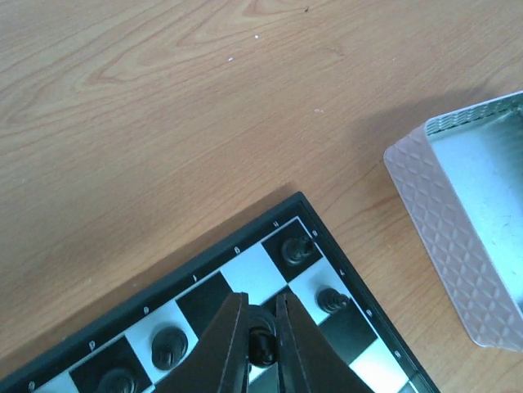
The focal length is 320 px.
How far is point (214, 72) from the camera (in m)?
0.259
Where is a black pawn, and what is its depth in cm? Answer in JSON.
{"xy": [331, 300], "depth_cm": 20.2}
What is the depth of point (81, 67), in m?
0.234
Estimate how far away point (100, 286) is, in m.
0.196
